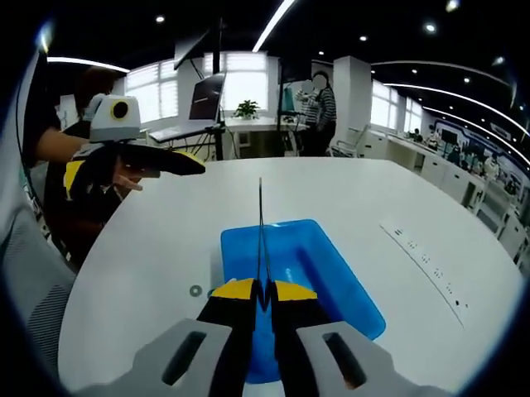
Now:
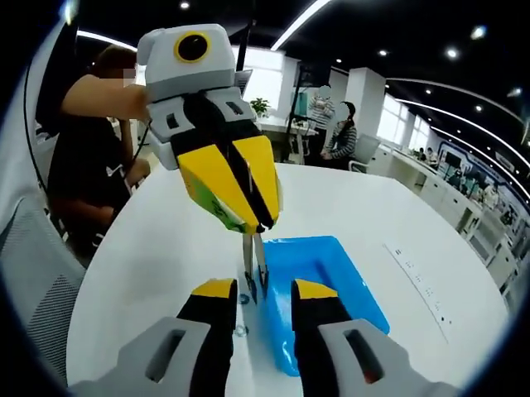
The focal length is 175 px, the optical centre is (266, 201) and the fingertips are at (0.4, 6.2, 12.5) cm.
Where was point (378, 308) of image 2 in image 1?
[369, 300]
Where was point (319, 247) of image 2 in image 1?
[298, 232]
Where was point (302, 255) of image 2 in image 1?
[281, 241]
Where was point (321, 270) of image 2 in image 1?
[303, 257]
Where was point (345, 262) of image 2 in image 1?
[326, 246]
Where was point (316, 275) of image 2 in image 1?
[297, 262]
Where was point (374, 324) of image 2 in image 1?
[359, 324]
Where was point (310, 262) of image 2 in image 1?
[291, 249]
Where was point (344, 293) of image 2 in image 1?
[330, 282]
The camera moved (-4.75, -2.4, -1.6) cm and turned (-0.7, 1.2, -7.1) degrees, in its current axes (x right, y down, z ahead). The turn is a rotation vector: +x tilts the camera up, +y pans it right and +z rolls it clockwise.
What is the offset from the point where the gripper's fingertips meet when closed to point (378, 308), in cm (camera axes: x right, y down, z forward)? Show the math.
Match in image 1: (369, 300)
Lens distortion: too large to triangulate
Estimated depth ≈ 13.9 cm
Right of the camera ≈ 12.6 cm
Down from the camera ≈ 12.1 cm
From the fingertips = (right, down, depth) − fingertips = (12.6, 12.1, 13.9) − (0.4, 6.2, 12.5) = (12.2, 5.9, 1.4) cm
Between the fingers? no
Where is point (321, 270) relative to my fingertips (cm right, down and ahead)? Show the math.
Match in image 1: (303, 257)
Lens distortion: too large to triangulate
Estimated depth ≈ 24.7 cm
Right of the camera ≈ 8.6 cm
Down from the camera ≈ 10.6 cm
From the fingertips = (right, down, depth) − fingertips = (8.6, 10.6, 24.7) − (0.4, 6.2, 12.5) = (8.2, 4.4, 12.2) cm
Between the fingers? no
